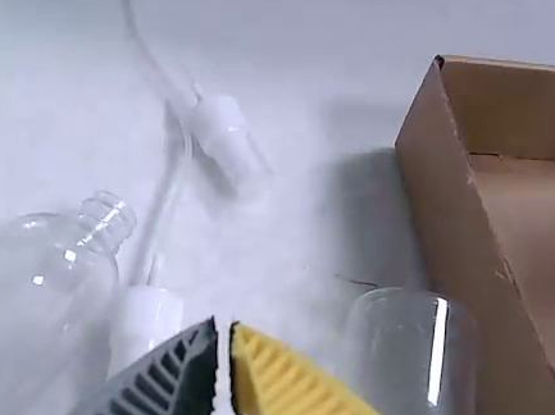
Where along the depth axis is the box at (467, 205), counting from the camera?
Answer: 8.5 inches
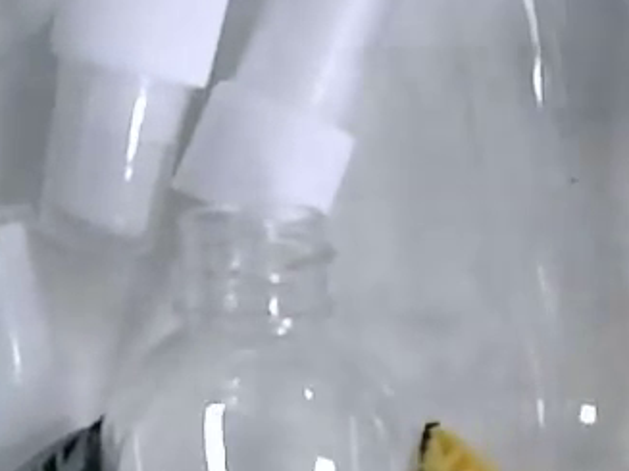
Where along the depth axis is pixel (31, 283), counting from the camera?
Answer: 5.5 inches
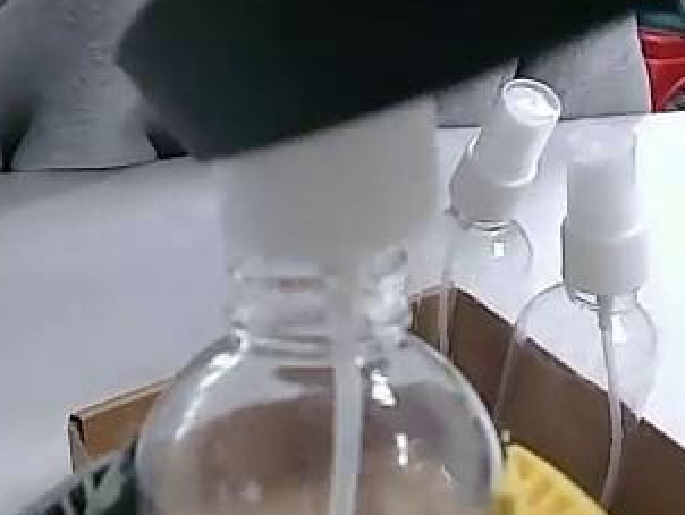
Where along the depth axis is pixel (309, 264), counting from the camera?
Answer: 4.0 inches
